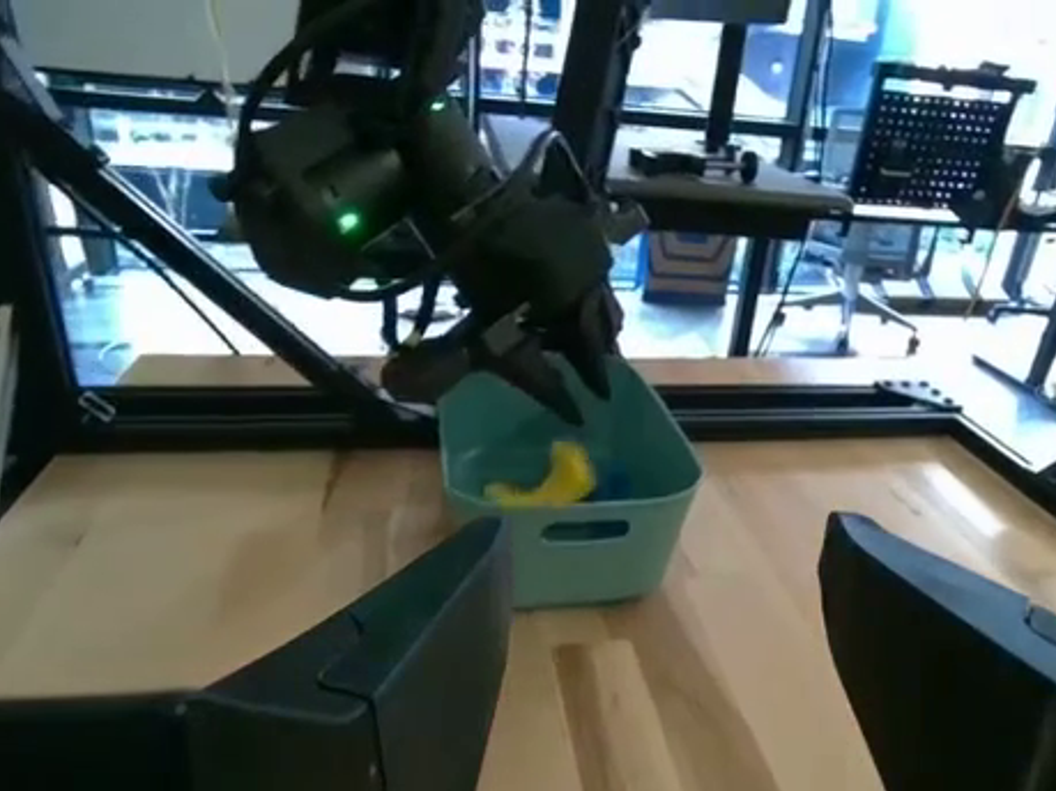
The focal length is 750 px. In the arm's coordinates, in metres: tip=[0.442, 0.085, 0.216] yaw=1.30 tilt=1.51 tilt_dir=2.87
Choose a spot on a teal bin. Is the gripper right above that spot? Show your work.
Teal bin: pixel (592, 548)
Going straight down, the gripper lands: below the image
Offset right in the image ≈ -0.004 m
Offset up in the image ≈ 0.247 m
Image right, in the arm's axes = (cos(yaw), sin(yaw)) = (cos(1.30), sin(1.30)) = (0.267, 0.964)
Image up, in the arm's axes = (-sin(yaw), cos(yaw)) = (-0.964, 0.267)
Move = offset right × image right + offset up × image up = -0.004 × (0.267, 0.964) + 0.247 × (-0.964, 0.267) = (-0.239, 0.062) m
New position = tip + move = (0.442, 0.085) + (-0.239, 0.062) = (0.203, 0.147) m
Distance to move = √((-0.239)² + 0.062²) = 0.247 m
Lined up (within 0.02 m)? 0.247 ≥ 0.02, so no
